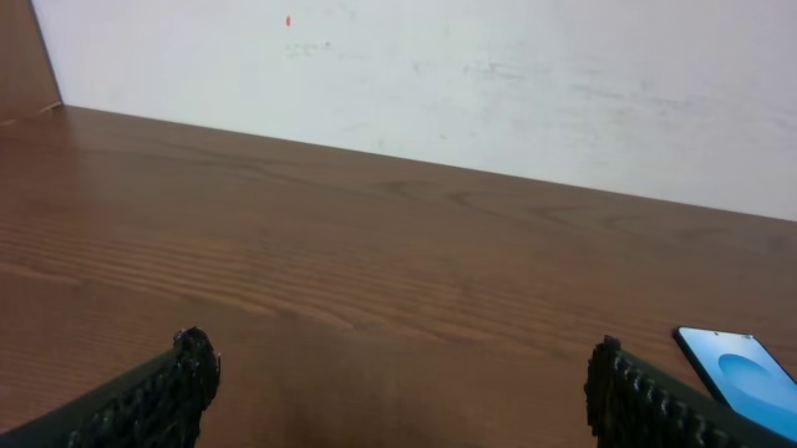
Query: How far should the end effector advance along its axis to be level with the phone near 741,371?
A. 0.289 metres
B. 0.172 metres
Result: B. 0.172 metres
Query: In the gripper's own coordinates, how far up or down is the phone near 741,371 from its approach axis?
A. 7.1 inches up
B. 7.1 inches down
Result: B. 7.1 inches down
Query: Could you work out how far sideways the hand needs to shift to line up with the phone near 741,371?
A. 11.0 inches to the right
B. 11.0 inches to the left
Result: A. 11.0 inches to the right
